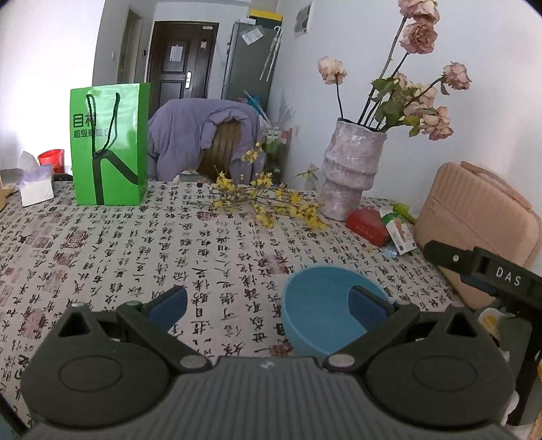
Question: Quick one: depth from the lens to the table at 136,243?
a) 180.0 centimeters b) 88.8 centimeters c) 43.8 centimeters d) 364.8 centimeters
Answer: c

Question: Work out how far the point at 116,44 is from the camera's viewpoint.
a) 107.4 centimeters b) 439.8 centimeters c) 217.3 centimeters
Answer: c

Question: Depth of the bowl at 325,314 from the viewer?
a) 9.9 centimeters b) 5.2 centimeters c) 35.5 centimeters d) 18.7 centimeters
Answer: c

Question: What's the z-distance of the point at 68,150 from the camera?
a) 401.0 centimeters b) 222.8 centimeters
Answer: b

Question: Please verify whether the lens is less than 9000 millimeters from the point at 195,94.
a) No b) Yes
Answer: b

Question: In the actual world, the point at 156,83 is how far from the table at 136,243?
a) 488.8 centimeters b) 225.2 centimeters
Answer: a

